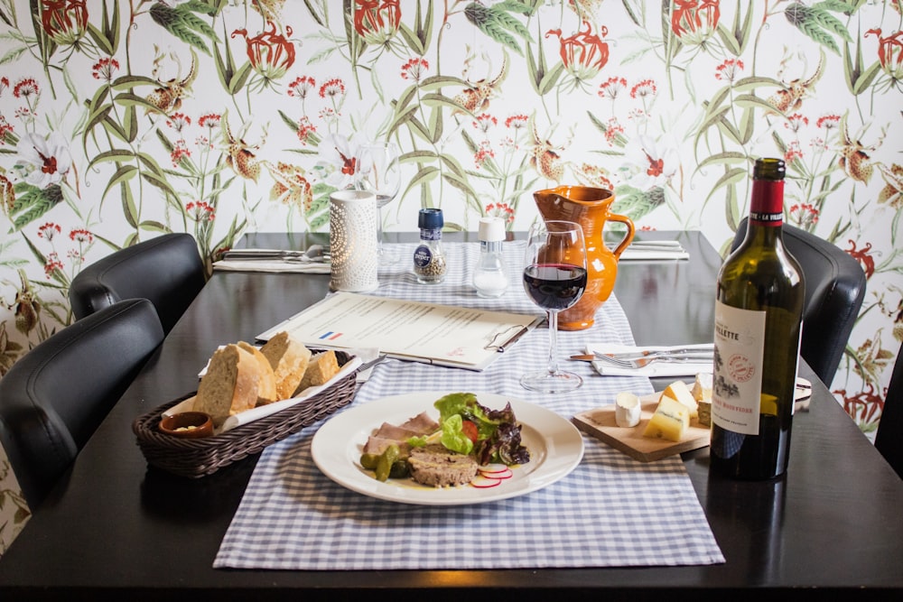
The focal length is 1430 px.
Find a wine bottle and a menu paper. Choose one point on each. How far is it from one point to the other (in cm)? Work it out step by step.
Wine bottle: pixel (758, 340), depth ≈ 131.8 cm
Menu paper: pixel (406, 329), depth ≈ 184.2 cm
Offset across the image ≈ 34.0 cm
Depth offset = 184.2 - 131.8 = 52.4 cm
Total distance = √(offset across the image² + depth offset²) = √(34.0² + 52.4²) = 62.5 cm
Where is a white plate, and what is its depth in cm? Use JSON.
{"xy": [370, 416], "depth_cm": 149.3}
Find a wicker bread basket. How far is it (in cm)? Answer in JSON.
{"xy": [238, 436], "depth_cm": 139.6}
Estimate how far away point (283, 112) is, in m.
2.49
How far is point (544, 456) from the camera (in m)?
1.40
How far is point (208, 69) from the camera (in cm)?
246.0
